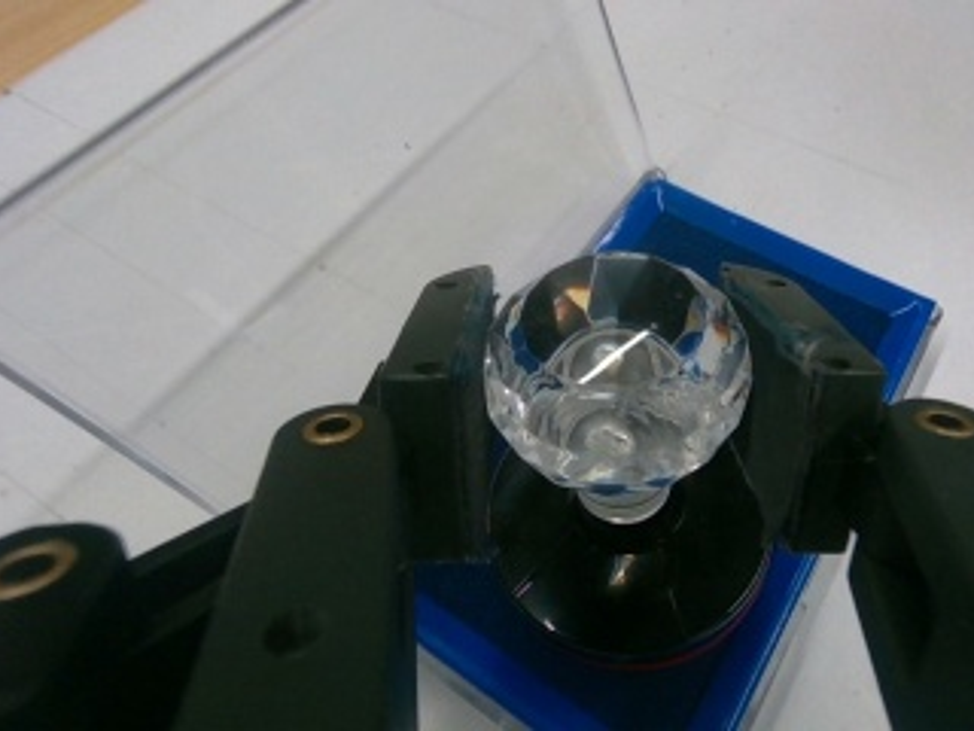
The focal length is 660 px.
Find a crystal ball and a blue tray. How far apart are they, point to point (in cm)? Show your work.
Crystal ball: at (607, 406), depth ≈ 8.9 cm
Blue tray: at (555, 692), depth ≈ 12.4 cm
Offset across the image ≈ 5.7 cm
Depth offset = 12.4 - 8.9 = 3.5 cm
Straight-line distance = √(offset across the image² + depth offset²) = √(5.7² + 3.5²) = 6.7 cm
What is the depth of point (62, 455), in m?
0.166
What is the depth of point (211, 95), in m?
0.233
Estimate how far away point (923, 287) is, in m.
0.188
